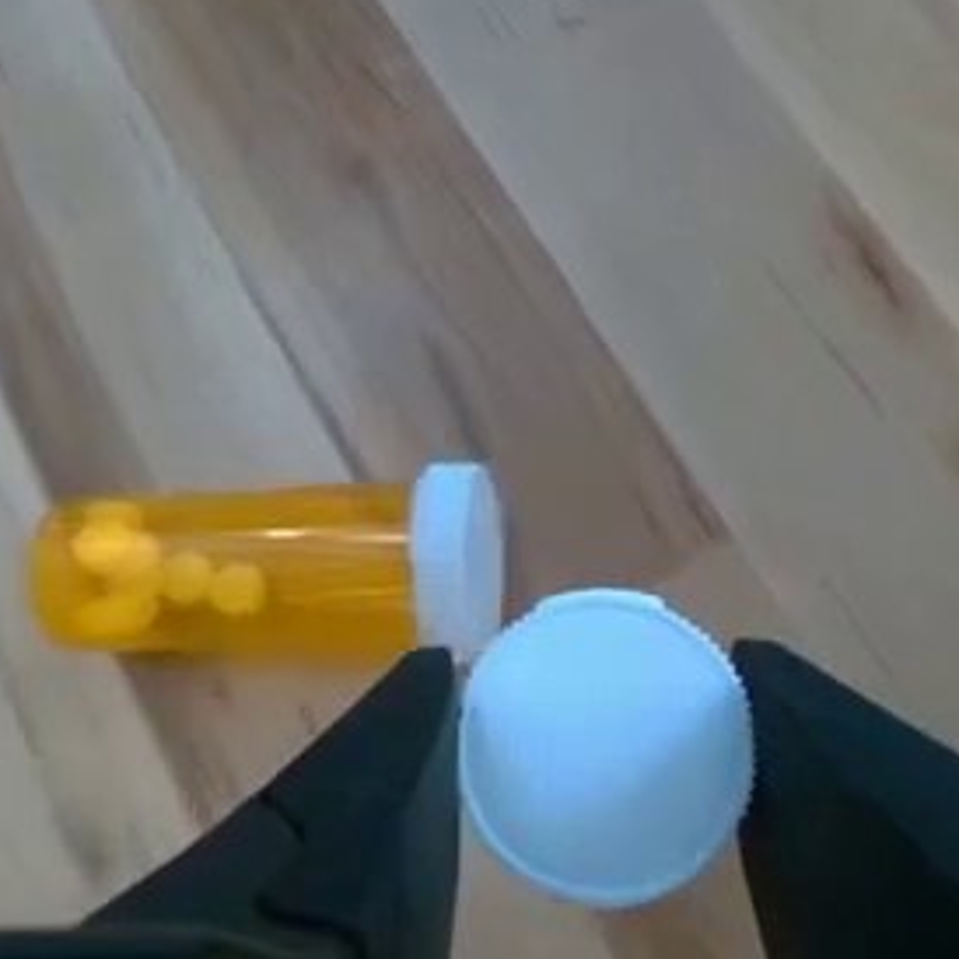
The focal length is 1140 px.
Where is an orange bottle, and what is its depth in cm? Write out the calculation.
Pixel: (243, 561)
Endpoints: (33, 560), (502, 560)
Apparent size = 502 - 33 = 469 px
Real size ≈ 6.6 cm
Distance = focal length · real size / apparent size = 1140 · 6.6 / 469 = 16.0 cm
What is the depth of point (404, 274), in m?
0.18
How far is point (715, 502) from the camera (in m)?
0.17
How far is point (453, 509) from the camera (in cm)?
15.5
